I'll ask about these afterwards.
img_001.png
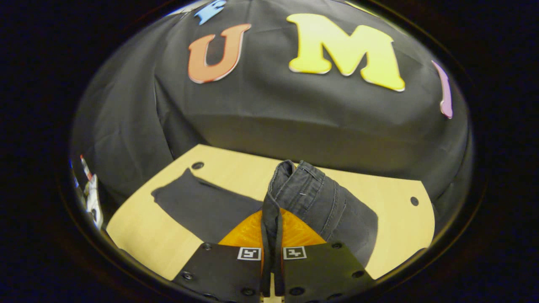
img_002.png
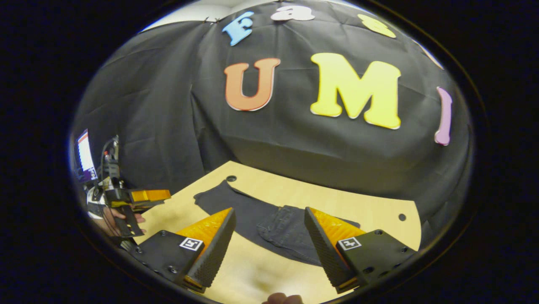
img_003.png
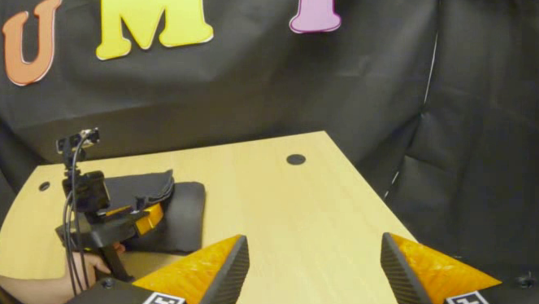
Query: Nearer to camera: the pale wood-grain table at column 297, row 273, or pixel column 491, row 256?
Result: the pale wood-grain table at column 297, row 273
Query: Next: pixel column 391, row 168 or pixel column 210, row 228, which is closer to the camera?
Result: pixel column 210, row 228
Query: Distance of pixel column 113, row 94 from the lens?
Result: roughly 65.9cm
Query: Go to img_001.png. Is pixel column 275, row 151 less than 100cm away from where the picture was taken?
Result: yes
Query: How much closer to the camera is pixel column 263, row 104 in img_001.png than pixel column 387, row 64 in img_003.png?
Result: 35.8cm
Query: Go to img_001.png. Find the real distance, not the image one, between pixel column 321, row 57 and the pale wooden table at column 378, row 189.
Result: roughly 49.6cm
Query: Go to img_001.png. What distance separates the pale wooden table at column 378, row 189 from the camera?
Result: roughly 32.0cm
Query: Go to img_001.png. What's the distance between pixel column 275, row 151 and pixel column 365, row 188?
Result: roughly 34.0cm
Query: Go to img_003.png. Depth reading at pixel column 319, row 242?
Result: roughly 45.7cm
